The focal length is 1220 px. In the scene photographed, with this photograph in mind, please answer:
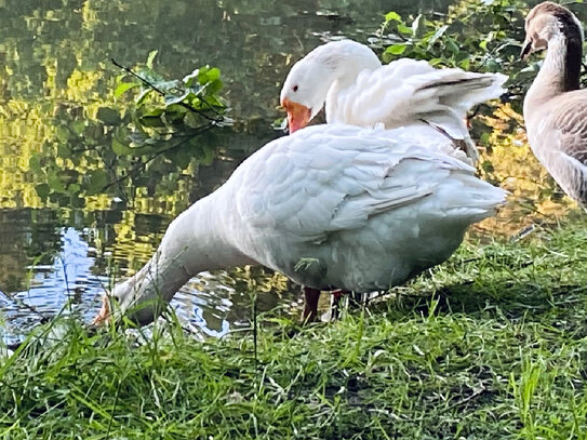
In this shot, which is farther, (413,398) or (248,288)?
(248,288)

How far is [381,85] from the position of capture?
631 cm

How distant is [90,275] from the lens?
612 centimetres

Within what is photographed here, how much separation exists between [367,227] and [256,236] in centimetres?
44

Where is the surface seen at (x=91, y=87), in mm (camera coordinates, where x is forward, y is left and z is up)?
(8322, 1394, 916)

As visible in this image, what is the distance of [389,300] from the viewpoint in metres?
4.80

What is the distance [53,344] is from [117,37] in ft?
19.4

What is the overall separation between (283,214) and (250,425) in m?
1.33

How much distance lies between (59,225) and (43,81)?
1.98 m

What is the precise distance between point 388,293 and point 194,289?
1314 millimetres

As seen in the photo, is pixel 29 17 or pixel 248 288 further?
pixel 29 17

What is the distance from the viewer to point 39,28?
891 centimetres

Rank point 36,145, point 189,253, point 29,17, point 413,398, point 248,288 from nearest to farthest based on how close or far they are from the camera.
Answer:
point 413,398 → point 189,253 → point 248,288 → point 36,145 → point 29,17

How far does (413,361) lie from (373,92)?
8.99ft

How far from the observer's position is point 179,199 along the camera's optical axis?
279 inches

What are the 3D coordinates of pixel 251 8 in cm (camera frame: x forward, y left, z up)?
(975, 34, 170)

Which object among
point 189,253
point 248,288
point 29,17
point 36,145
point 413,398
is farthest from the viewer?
point 29,17

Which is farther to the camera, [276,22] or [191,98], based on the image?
[276,22]

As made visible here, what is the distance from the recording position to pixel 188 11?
377 inches

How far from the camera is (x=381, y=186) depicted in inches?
175

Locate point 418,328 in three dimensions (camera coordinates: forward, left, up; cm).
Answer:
(412, -41, -35)

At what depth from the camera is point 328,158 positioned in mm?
4522

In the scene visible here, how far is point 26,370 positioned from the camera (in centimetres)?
331
